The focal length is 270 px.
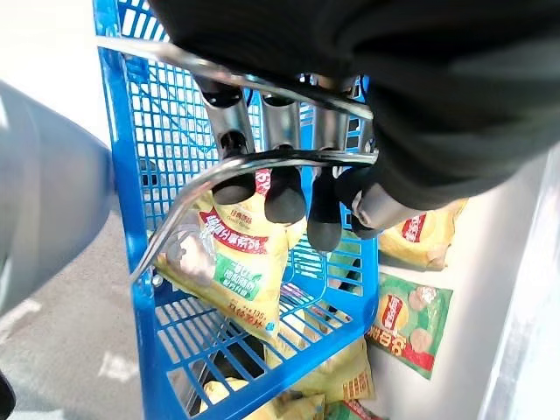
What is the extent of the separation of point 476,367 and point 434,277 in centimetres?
12.4

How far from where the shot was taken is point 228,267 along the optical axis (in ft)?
0.83

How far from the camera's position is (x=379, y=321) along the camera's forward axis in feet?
1.58

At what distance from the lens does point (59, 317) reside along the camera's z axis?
0.61 metres

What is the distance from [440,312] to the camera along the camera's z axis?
0.41 meters

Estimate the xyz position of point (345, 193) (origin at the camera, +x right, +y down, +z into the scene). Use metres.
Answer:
(0.026, -0.014, 0.118)

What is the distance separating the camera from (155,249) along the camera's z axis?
16.0cm

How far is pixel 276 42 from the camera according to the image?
0.07m

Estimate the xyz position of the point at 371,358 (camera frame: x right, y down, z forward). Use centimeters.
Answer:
(15.1, 23.6, 48.7)

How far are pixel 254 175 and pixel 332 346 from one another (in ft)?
0.80

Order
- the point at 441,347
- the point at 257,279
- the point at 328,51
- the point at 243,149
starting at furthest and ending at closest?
1. the point at 441,347
2. the point at 257,279
3. the point at 243,149
4. the point at 328,51

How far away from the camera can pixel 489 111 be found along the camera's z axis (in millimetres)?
49

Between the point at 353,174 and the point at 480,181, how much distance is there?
5.2cm

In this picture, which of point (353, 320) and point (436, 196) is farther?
point (353, 320)

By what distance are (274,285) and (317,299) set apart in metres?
0.14

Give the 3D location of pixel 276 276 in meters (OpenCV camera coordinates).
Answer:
(-0.009, 0.048, 0.259)

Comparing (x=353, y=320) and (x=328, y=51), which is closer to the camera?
(x=328, y=51)

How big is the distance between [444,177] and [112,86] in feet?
0.69

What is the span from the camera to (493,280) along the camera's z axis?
35.8 centimetres

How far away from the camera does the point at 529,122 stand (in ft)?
0.16

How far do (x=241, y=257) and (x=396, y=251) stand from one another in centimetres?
29.4

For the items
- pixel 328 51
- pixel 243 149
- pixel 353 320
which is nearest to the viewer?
pixel 328 51
